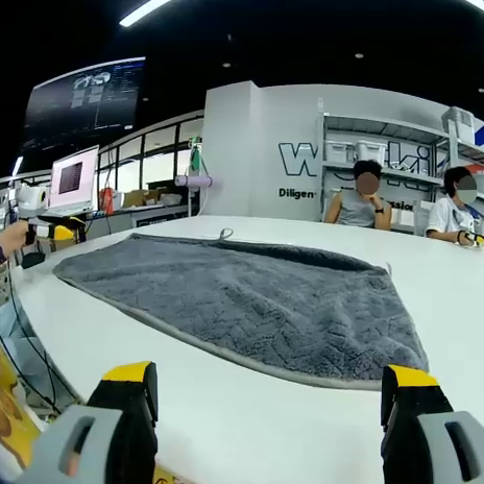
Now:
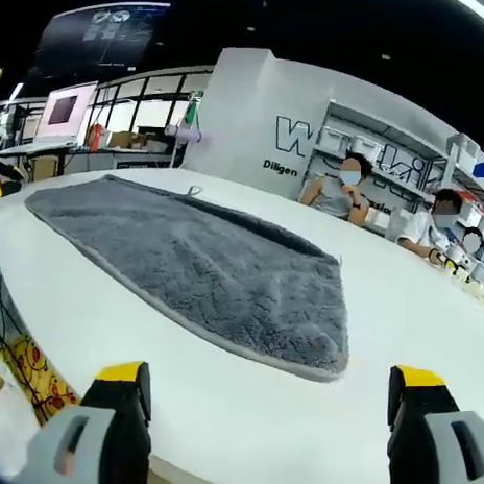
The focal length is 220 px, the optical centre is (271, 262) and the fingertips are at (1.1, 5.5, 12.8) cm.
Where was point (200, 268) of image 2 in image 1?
[261, 309]
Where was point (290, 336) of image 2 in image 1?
[372, 355]
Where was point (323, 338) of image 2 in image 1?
[401, 348]
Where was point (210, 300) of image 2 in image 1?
[282, 340]
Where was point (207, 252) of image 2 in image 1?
[260, 292]
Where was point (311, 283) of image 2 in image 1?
[370, 298]
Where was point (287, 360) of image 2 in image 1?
[374, 379]
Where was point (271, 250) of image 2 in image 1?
[321, 276]
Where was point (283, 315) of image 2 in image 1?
[357, 337]
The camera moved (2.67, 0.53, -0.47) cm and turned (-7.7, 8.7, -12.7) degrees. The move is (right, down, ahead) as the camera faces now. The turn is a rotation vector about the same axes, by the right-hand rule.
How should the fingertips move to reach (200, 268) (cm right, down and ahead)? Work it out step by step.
In image 1: (261, 309)
Lens distortion: too large to triangulate
Estimated depth ≈ 25.6 cm
Right of the camera ≈ -8.5 cm
Down from the camera ≈ 0.7 cm
From the fingertips = (right, down, depth) - fingertips = (-8.5, 0.7, 25.6) - (1.1, 5.5, 12.8) = (-9.6, -4.8, 12.8) cm
Between the fingers? no
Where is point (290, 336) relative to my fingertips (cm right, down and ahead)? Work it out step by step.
In image 1: (372, 355)
Lens distortion: too large to triangulate
Estimated depth ≈ 19.5 cm
Right of the camera ≈ 1.8 cm
Down from the camera ≈ 6.8 cm
From the fingertips = (right, down, depth) - fingertips = (1.8, 6.8, 19.5) - (1.1, 5.5, 12.8) = (0.7, 1.3, 6.7) cm
Between the fingers? no
